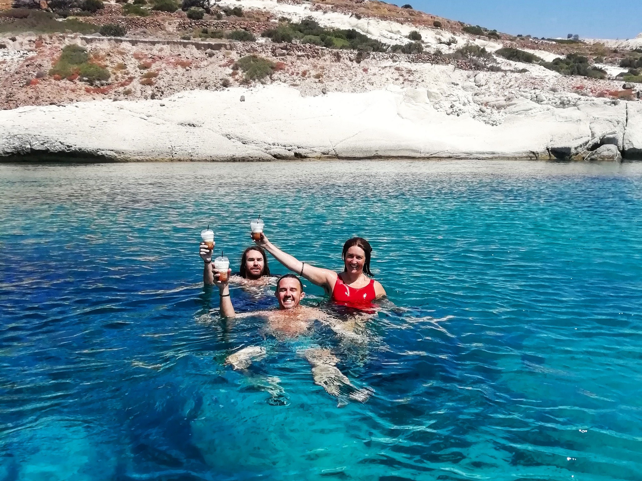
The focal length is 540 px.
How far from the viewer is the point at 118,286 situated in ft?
28.4

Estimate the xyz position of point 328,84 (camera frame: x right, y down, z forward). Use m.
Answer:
(0.55, -10.83, 37.22)

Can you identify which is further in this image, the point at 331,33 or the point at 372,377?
the point at 331,33

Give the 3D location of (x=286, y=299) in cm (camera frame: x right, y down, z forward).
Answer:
(-42, 72, 659)

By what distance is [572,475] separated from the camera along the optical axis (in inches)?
155

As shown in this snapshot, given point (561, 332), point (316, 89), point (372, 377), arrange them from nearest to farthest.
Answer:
1. point (372, 377)
2. point (561, 332)
3. point (316, 89)

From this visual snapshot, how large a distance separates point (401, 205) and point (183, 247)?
7.55 metres

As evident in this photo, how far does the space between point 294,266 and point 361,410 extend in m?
2.76

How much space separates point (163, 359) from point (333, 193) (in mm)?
13702

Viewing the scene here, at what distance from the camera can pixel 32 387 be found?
517cm

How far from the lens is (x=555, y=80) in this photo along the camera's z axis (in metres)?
40.7

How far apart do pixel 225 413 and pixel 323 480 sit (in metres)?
1.19

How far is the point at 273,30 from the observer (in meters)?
46.5

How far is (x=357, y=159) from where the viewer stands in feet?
102

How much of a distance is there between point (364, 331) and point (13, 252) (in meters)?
7.96

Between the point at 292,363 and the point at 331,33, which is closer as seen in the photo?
the point at 292,363

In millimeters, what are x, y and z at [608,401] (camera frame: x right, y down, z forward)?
(2675, 1496, 4988)

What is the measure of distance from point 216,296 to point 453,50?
4825 centimetres

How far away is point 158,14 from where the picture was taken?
5181 cm

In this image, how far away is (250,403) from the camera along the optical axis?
4.86 m

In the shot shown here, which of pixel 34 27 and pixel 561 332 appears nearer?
pixel 561 332

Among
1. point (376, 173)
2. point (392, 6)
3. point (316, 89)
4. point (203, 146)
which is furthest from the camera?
point (392, 6)

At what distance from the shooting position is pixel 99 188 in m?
19.8
